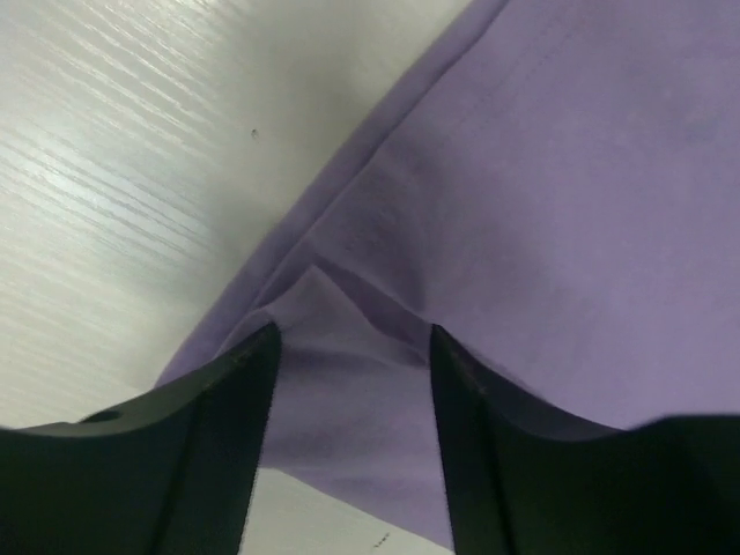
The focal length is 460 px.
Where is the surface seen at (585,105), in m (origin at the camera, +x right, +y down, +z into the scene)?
(0.064, -0.052, 0.133)

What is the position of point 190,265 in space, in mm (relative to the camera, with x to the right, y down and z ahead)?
(-55, -5, 138)

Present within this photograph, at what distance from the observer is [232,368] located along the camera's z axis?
10.4cm

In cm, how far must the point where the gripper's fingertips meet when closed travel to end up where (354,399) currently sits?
3.6

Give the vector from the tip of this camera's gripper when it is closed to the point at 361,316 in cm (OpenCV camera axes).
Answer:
(0.3, -0.5, 0.6)

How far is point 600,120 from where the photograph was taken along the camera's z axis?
5.37 inches

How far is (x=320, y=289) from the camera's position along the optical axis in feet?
0.49

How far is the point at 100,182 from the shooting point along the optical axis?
0.403 feet

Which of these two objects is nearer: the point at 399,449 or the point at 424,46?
the point at 424,46

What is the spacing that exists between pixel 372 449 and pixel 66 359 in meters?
0.12

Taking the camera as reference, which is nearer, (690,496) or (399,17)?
(690,496)

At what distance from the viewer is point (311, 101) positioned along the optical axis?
12.2 centimetres

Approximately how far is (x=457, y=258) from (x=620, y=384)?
0.10m

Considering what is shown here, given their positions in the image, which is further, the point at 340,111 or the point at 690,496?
the point at 340,111

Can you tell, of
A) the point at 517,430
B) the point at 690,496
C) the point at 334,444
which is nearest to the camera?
the point at 690,496

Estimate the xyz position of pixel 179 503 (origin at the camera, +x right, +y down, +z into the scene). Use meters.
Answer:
(-0.032, 0.037, 0.075)

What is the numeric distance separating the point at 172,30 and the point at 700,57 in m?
0.15

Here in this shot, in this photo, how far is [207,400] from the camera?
8.6 cm

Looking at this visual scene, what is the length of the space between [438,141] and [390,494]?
152 millimetres

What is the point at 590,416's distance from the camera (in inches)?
7.86

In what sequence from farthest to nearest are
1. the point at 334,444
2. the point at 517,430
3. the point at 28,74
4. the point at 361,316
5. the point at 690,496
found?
the point at 334,444 > the point at 361,316 > the point at 28,74 > the point at 517,430 > the point at 690,496

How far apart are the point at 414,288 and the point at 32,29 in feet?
0.40

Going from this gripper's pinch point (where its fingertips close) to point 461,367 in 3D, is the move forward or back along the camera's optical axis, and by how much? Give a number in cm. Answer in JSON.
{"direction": "back", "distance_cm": 4.4}

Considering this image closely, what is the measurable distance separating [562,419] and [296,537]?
0.18 metres

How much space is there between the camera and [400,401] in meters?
0.18

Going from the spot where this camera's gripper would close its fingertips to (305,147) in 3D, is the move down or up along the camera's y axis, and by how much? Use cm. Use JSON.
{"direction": "up", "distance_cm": 5.4}

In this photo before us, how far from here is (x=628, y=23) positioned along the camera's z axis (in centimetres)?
12.4
